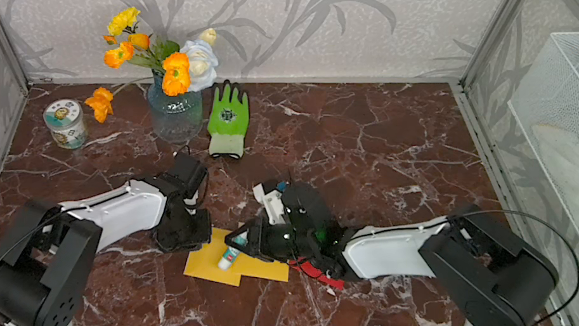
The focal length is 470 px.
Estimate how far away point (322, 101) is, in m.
1.196
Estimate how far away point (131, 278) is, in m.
0.899
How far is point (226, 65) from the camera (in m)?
1.232
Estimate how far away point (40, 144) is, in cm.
111.0
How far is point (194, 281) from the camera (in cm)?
89.3
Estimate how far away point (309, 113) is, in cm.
116.4
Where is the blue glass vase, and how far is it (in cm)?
(177, 120), 111.2 cm
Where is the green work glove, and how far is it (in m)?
(227, 123), 1.137 m
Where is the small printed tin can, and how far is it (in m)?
(66, 123), 1.050 m
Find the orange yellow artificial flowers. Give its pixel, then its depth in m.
(191, 66), 0.798 m
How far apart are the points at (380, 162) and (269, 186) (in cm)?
33.6
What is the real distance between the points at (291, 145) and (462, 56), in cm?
52.5
